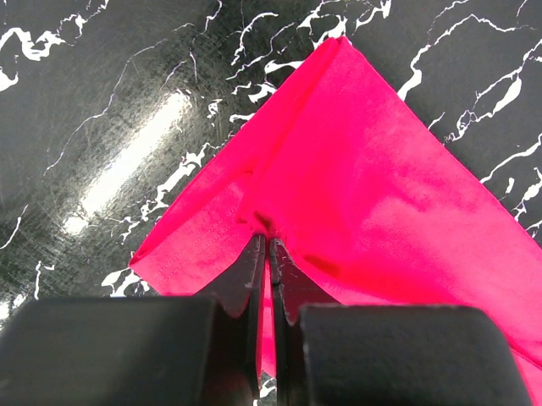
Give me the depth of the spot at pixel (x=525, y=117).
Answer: 23.0 centimetres.
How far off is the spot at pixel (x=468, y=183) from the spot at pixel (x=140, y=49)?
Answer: 23.0 centimetres.
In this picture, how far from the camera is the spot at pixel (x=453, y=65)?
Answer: 21.6 centimetres.
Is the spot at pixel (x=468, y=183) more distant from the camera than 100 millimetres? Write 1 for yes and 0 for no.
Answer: 1
